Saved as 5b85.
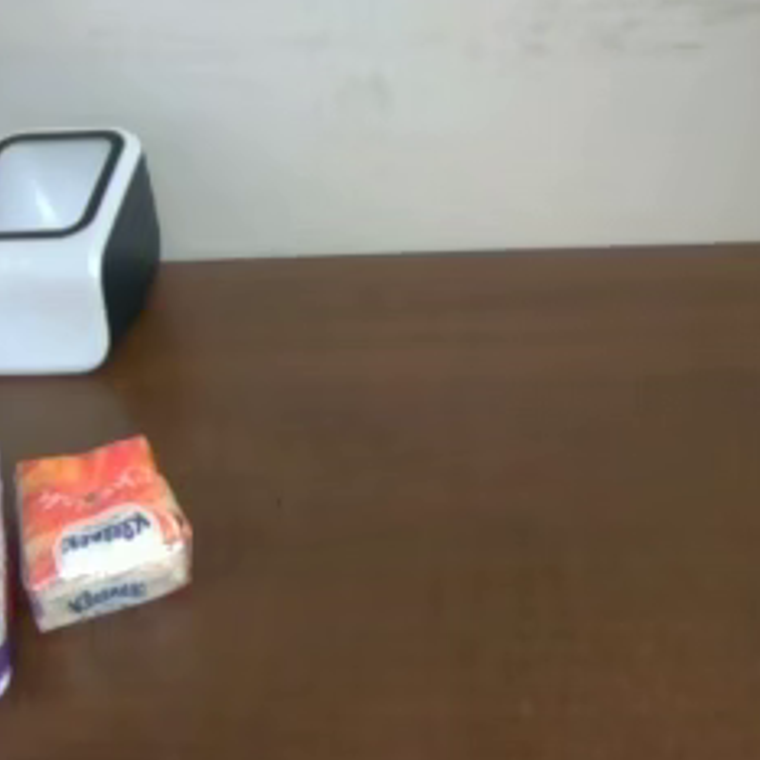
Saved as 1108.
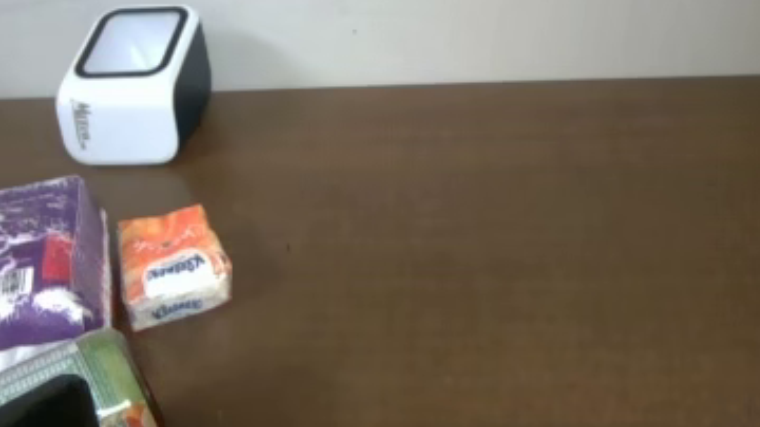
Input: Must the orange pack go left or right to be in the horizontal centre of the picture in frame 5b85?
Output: Right.
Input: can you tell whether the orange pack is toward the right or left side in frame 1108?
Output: Left.
